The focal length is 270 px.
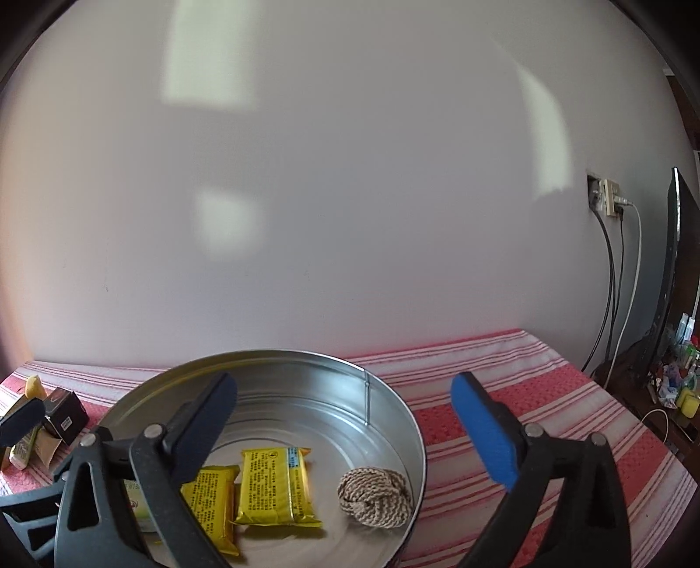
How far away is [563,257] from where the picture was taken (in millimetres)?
358

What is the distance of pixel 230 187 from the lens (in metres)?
0.290

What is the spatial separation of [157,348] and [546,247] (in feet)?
2.172

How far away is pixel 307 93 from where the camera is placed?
0.845ft

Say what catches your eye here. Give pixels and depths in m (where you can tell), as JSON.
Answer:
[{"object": "dark screen", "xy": [673, 271]}, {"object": "woven rope ball", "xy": [376, 498]}, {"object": "round metal tin", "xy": [306, 362], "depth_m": 0.256}, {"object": "wall socket", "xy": [606, 196]}]

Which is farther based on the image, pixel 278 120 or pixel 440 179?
pixel 440 179

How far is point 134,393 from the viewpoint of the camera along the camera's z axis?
186mm

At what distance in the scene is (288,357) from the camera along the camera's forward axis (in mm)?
261

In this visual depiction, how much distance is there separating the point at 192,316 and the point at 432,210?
35.9 centimetres

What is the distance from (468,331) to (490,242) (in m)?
0.141

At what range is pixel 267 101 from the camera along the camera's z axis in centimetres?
25.6

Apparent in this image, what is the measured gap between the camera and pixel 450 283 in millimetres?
355

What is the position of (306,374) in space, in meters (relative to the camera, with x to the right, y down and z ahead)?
(-0.034, 0.074, 0.258)

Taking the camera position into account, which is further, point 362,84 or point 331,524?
point 362,84

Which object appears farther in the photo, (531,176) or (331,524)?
(531,176)

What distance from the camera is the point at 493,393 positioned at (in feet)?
0.832

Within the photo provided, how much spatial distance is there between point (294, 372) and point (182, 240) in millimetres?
227

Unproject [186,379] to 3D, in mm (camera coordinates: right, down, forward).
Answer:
(-162, 83, 237)
